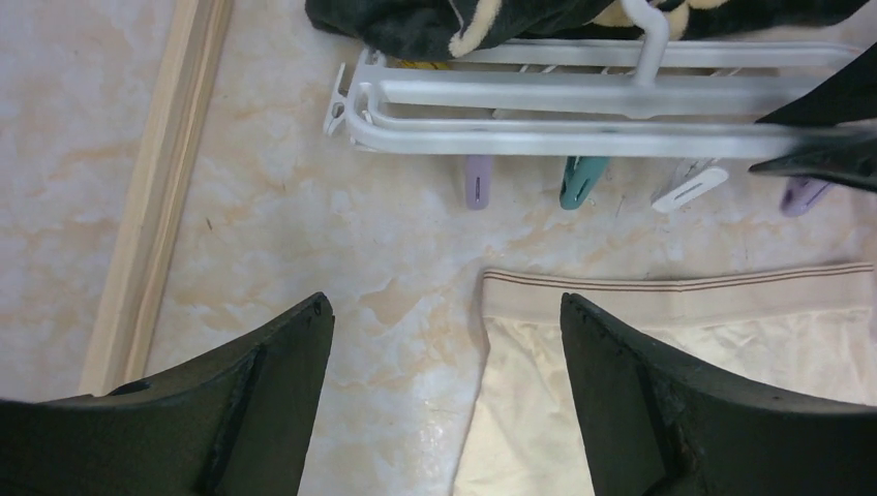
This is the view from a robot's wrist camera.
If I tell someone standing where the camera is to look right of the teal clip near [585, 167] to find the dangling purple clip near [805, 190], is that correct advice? yes
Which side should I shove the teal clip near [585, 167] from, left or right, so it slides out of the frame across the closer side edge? left
